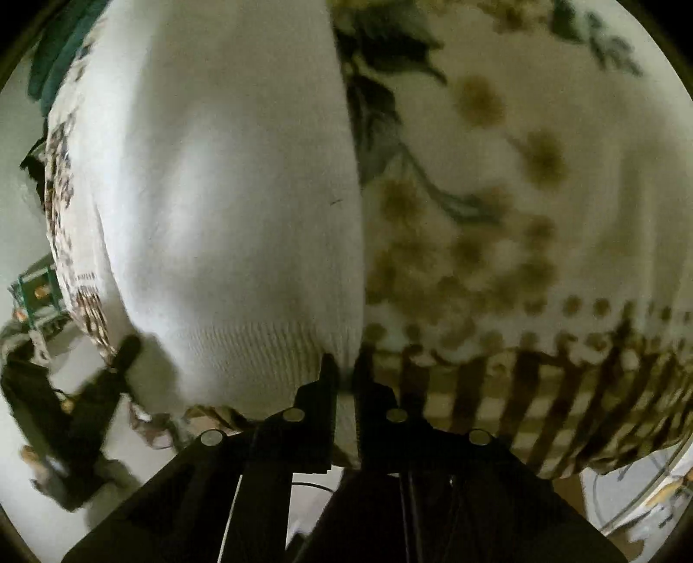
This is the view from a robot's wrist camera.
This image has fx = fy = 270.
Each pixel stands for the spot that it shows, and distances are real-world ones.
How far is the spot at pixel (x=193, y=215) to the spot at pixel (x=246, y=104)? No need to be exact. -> 0.05 meters
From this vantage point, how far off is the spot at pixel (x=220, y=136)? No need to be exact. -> 0.08 meters
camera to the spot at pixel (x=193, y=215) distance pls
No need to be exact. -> 0.10 meters
